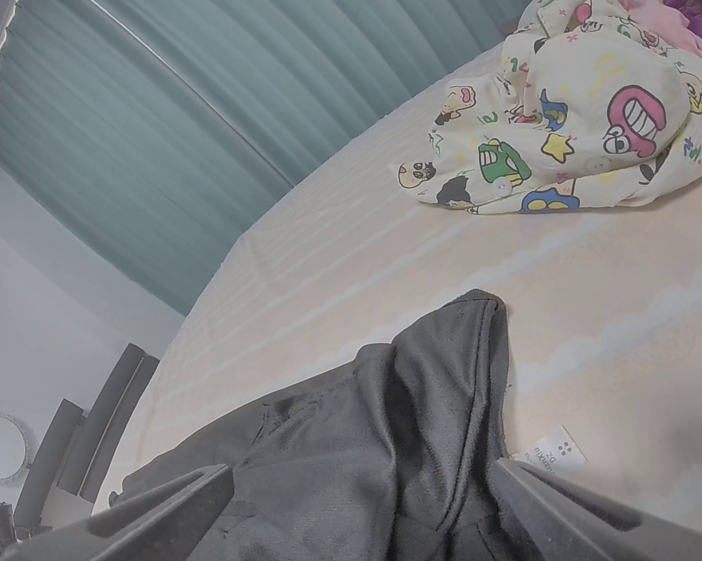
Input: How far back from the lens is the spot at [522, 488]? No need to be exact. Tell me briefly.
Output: Close to 0.06 m.
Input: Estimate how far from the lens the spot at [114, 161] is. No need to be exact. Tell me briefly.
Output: Close to 1.51 m.
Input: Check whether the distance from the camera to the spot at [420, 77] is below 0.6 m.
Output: No.
